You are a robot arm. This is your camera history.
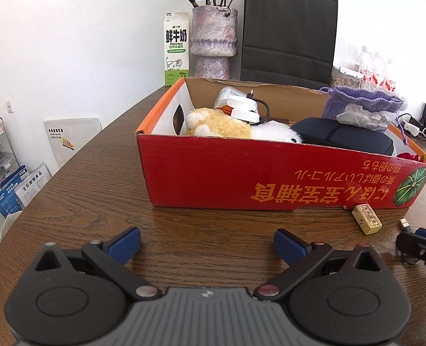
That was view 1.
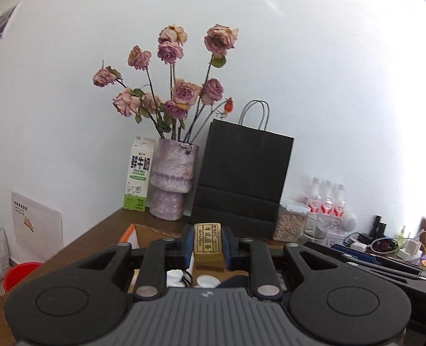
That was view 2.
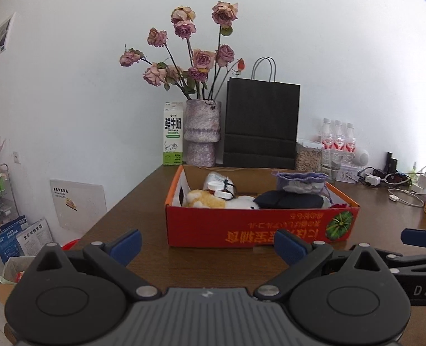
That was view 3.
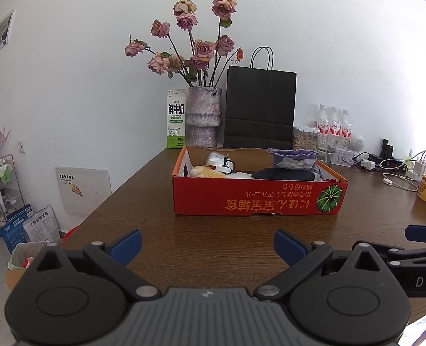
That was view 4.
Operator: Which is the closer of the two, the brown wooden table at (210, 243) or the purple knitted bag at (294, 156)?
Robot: the brown wooden table
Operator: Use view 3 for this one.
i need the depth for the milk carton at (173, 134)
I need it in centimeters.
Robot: around 74.4 cm
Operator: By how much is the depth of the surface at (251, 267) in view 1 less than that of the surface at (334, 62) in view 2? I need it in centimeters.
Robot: 53.5 cm
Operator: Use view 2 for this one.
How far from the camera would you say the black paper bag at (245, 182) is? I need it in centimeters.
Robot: around 61.2 cm
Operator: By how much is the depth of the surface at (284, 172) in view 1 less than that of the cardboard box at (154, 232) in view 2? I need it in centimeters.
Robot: 22.3 cm
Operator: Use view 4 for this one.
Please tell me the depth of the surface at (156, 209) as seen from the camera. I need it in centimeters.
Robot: around 37.2 cm
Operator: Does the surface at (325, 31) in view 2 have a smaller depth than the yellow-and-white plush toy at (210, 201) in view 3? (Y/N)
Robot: N
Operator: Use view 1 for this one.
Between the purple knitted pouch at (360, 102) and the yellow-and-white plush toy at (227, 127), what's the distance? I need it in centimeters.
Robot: around 15.5 cm
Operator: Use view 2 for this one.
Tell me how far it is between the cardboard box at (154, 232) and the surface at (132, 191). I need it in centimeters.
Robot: around 29.4 cm
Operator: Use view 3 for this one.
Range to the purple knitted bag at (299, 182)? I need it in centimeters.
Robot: around 35.6 cm
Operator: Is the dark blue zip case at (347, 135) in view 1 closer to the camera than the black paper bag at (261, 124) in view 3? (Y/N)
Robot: Y
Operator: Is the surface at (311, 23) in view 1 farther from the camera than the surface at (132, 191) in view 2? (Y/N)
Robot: N
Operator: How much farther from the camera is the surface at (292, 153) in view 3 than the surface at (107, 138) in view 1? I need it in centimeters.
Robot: 40.9 cm
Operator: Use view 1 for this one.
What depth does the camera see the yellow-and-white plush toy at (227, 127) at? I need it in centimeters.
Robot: around 18.5 cm
